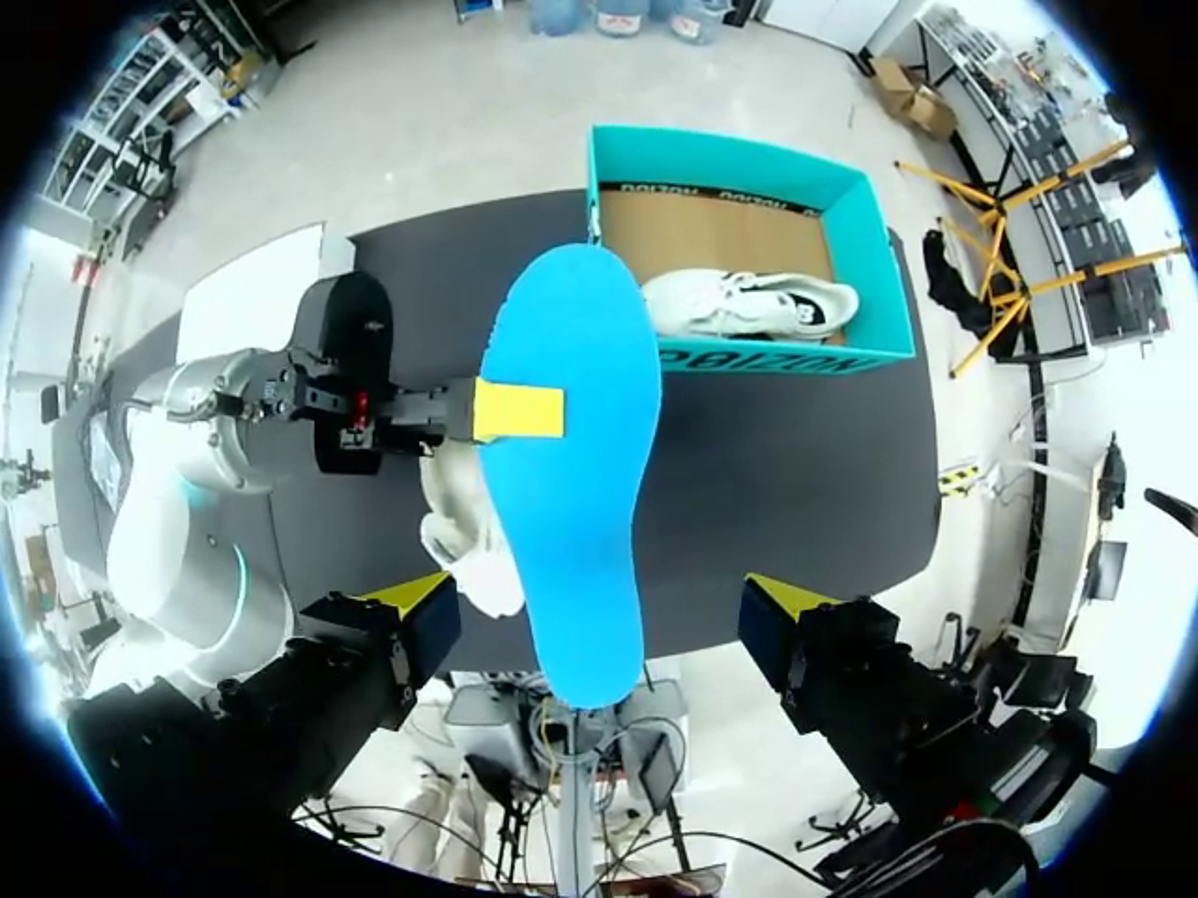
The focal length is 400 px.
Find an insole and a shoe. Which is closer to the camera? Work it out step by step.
Insole: at (571, 328), depth ≈ 18.8 cm
Shoe: at (693, 300), depth ≈ 44.2 cm
Compare the depths: 18.8 < 44.2
Answer: insole
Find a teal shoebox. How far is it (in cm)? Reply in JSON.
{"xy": [676, 197], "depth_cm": 51.1}
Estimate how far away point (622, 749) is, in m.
0.954
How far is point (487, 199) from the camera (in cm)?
128.0
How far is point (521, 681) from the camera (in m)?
1.125
